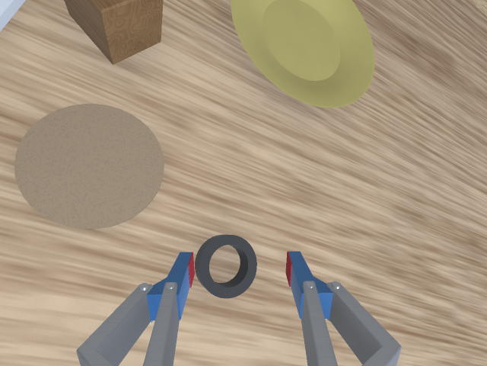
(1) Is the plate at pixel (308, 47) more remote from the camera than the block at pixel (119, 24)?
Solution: yes
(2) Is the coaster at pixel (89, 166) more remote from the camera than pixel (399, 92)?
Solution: no
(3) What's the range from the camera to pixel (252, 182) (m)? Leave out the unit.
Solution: 0.230
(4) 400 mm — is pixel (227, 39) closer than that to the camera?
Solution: yes
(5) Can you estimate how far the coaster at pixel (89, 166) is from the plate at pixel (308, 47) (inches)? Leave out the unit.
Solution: 10.5
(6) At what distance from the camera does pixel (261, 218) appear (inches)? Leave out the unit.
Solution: 8.9
